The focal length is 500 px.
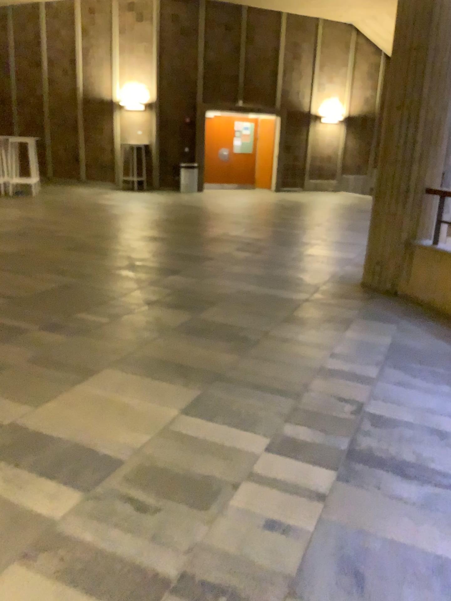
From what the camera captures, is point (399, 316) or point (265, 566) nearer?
point (265, 566)

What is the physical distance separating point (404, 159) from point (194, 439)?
124 inches

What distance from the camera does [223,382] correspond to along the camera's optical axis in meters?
2.65

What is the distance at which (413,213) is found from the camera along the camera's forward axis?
167 inches

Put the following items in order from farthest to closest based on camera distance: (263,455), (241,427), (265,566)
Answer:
1. (241,427)
2. (263,455)
3. (265,566)

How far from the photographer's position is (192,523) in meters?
1.63

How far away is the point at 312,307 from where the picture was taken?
389 centimetres

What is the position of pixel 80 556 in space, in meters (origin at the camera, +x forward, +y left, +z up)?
(1.49, 0.43, -0.77)

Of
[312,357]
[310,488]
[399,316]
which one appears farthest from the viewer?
[399,316]

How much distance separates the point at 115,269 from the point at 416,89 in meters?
3.02

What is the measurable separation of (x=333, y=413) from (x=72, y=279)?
2859 millimetres

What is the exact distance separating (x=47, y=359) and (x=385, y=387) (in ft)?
6.09

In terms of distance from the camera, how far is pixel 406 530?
5.42ft

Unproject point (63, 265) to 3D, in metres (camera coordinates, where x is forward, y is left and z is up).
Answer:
(4.88, 1.56, 0.28)

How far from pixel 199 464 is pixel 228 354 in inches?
43.5

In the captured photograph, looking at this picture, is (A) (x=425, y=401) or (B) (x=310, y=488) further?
(A) (x=425, y=401)

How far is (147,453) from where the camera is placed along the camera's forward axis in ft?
6.56

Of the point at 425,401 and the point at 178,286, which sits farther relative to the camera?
the point at 178,286

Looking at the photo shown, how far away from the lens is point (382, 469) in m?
1.95

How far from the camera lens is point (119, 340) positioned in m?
3.15

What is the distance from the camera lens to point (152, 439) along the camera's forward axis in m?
2.10

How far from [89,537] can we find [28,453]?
553 mm

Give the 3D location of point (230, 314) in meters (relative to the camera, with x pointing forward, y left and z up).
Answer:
(3.68, -0.04, -0.15)
